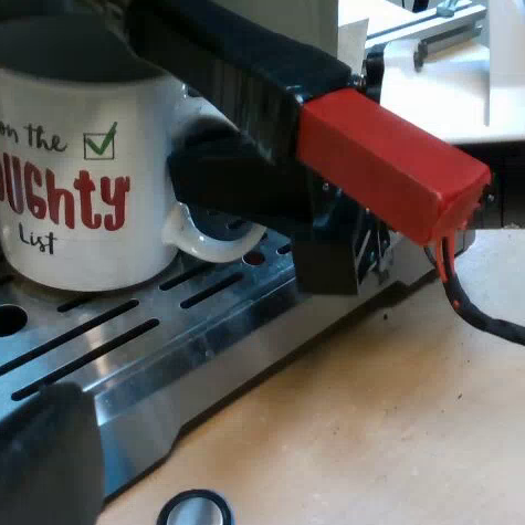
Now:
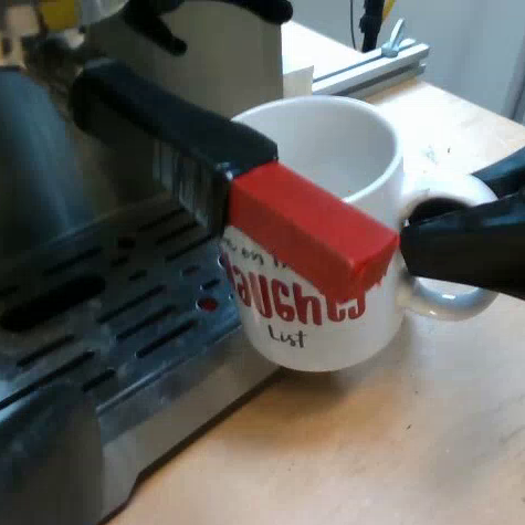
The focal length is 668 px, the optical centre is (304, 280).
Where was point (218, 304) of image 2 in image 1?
[265, 259]
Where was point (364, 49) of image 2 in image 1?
[414, 9]
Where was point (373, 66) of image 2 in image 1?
[426, 26]
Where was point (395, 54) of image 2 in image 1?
[451, 14]
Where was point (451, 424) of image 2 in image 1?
[504, 397]
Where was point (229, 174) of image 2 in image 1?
[299, 97]
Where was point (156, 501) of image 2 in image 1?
[196, 458]
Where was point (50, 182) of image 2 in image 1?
hidden
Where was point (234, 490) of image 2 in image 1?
[277, 451]
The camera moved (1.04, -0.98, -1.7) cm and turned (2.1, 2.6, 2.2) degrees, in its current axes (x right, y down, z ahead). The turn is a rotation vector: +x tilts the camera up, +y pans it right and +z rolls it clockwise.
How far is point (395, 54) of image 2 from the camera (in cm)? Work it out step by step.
Match in image 1: (451, 14)
Lens distortion: small
Corrected for the turn = (451, 14) rotated by (-2.1, -2.6, -2.2) degrees = (408, 39)
Parallax in y = 39 - 54 = -15 px
Pixels from centre = 39 - 280 = -241 px
Depth = (focal length * move down - pixels from centre * move ahead) / parallax = (668 * (-0.98) - (-241) * (-1.7)) / (-15) = (-654.64 - 409.7) / (-15) = -1064.34 / (-15) = 71.0 cm
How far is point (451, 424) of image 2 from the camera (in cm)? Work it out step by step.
Match in image 1: (504, 397)
Lens distortion: small
Corrected for the turn = (504, 397) rotated by (-2.1, -2.6, -2.2) degrees = (477, 414)
Parallax in x = 477 - 451 = 26 px
Pixels from centre = 477 - 304 = 173 px
Depth = (focal length * move right - pixels from centre * move ahead) / parallax = (668 * 1.04 - 173 * (-1.7)) / 26 = (694.72 - (-294.1)) / 26 = 988.82 / 26 = 38.0 cm
